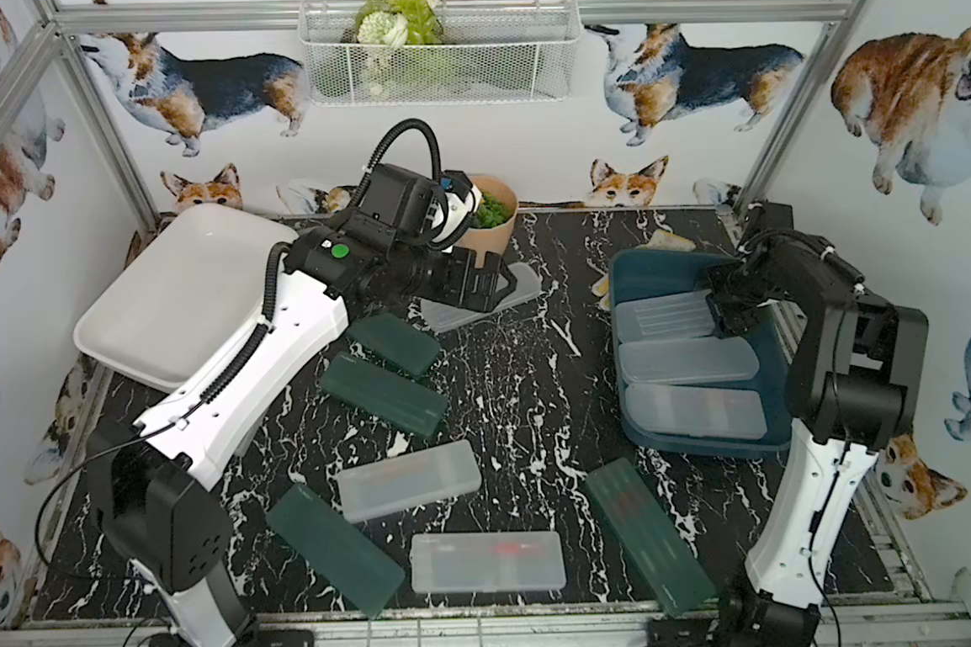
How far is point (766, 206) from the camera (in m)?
0.880
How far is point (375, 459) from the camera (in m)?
0.920
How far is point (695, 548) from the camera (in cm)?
84.1
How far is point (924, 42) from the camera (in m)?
0.849
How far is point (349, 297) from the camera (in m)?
0.542
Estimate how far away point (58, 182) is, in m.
0.954
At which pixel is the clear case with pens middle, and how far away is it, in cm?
(374, 487), 88.7 cm
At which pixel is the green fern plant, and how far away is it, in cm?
(403, 13), 83.9 cm
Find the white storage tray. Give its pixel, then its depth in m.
(145, 318), 1.090 m
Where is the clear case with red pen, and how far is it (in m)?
(490, 560), 0.824 m
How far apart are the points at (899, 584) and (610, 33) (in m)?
0.876
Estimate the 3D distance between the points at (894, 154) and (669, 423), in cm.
50.3
